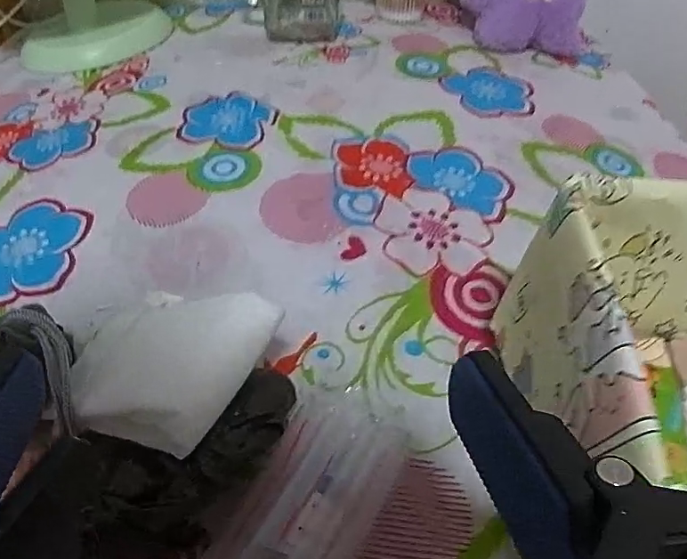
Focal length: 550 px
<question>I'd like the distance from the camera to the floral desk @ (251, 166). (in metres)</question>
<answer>0.350 m</answer>
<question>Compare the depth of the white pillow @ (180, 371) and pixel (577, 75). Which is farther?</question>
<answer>pixel (577, 75)</answer>
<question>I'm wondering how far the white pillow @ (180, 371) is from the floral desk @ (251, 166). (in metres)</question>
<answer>0.208 m</answer>
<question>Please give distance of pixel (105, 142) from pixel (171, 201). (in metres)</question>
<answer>0.098 m</answer>
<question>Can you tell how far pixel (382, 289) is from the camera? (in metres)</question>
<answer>0.281 m</answer>
